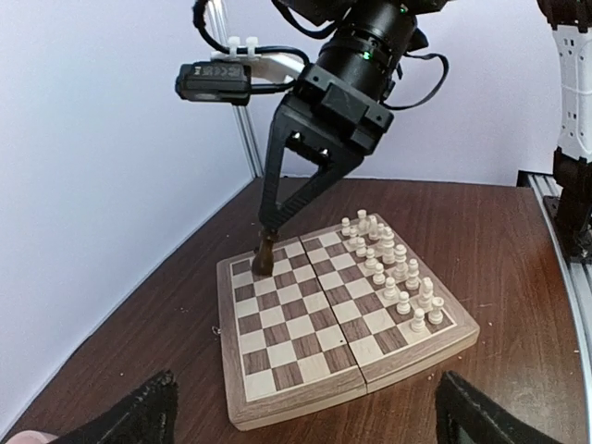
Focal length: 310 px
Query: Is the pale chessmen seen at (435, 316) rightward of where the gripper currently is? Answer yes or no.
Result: yes
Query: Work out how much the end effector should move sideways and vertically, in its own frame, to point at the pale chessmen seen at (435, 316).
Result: right by 14.3 centimeters, then down by 13.2 centimeters
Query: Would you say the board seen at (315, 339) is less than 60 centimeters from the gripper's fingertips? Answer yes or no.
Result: yes
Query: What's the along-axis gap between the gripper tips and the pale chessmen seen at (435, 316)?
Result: around 18.9 centimeters
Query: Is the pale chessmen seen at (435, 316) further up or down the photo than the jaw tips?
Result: up
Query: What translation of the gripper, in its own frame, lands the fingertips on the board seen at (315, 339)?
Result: right by 1.0 centimeters, then down by 16.5 centimeters, then forward by 19.5 centimeters
